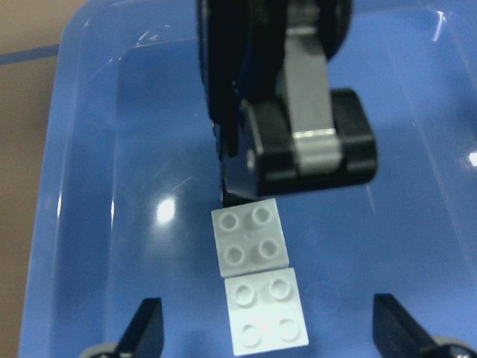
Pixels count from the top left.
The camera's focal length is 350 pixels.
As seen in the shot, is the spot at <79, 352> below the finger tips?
Yes.

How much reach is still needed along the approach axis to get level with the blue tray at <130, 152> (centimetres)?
5.6 cm.

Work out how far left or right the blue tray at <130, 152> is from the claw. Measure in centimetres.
Left: 7.8 cm.

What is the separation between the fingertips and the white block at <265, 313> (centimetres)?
1.1 cm.

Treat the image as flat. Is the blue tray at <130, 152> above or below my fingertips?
Above.

